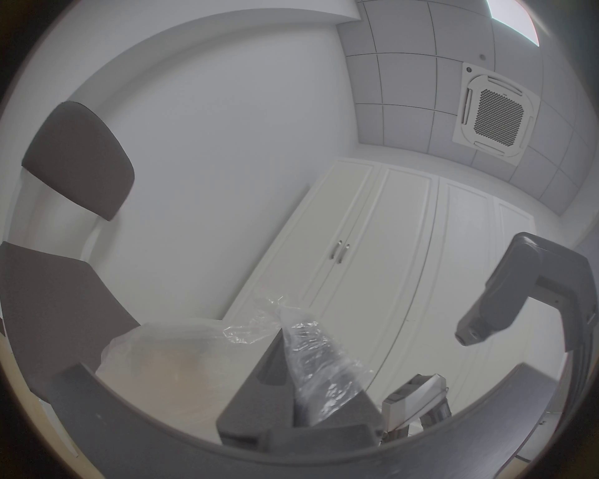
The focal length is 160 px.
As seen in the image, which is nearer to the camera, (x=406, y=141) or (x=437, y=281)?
(x=437, y=281)

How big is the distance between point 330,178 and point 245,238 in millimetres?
727

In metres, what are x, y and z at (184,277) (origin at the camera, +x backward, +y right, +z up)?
(-0.774, -0.641, -0.209)

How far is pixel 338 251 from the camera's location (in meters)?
0.80

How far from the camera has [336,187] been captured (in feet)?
3.39

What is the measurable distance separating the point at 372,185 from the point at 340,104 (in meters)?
1.19

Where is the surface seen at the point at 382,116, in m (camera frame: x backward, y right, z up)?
(-1.561, 1.040, 1.546)

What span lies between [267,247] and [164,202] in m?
0.81

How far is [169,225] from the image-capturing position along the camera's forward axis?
0.63 meters

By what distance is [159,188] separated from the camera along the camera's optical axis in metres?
0.54

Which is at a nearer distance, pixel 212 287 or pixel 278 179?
pixel 212 287

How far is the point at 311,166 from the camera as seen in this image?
1.38 metres

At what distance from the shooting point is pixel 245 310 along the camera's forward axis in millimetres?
803

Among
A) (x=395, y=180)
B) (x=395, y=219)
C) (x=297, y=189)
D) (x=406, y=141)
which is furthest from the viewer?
(x=406, y=141)

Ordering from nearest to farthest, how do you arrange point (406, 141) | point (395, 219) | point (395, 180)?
point (395, 219) → point (395, 180) → point (406, 141)

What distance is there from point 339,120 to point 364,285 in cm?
170.9

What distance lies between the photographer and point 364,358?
0.53 metres

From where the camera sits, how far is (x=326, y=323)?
644 millimetres

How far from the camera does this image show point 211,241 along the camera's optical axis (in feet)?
2.81

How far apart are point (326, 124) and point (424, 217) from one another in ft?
4.03

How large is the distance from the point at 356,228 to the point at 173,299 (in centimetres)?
110.0

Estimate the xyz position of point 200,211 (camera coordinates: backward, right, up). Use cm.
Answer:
(-74.6, -50.7, 14.7)

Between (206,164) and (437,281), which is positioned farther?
(206,164)
